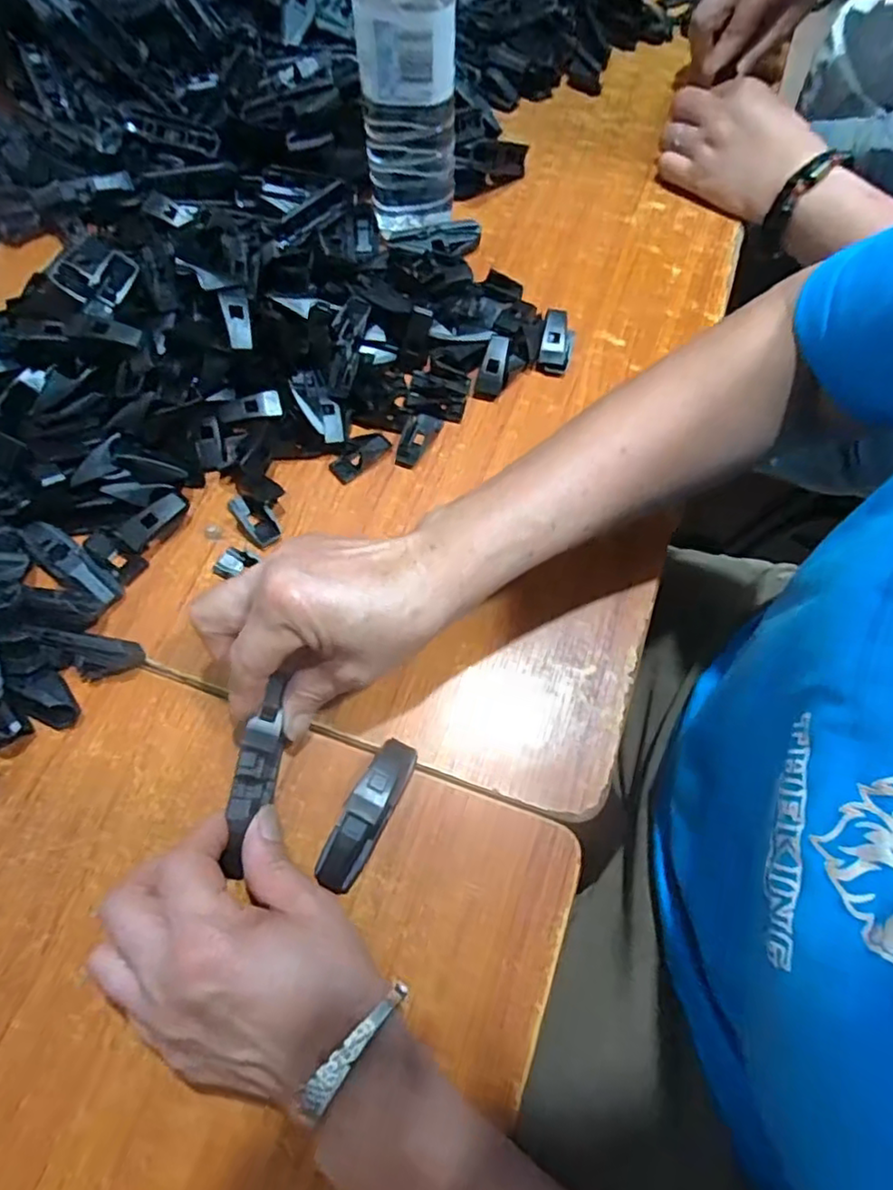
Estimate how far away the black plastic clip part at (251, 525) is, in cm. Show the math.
Opposite edges: (237, 494), (265, 548)
True span ≈ 3.8 cm
Span in the image = √((265 - 237)² + (548 - 494)²) = 61 px
Focal length ≈ 630 px
Depth = focal length · true span / span in the image = 630 · 3.8 / 61 = 39.2 cm
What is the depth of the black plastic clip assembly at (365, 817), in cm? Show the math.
Opposite edges: (403, 743), (326, 889)
True span ≈ 8.3 cm
Span in the image = √((403 - 326)² + (889 - 743)²) = 165 px
Depth = focal length · true span / span in the image = 630 · 8.3 / 165 = 31.7 cm
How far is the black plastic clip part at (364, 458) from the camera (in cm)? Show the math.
Opposite edges: (381, 434), (336, 479)
True span ≈ 4.2 cm
Span in the image = √((381 - 336)² + (479 - 434)²) = 64 px
Depth = focal length · true span / span in the image = 630 · 4.2 / 64 = 41.3 cm
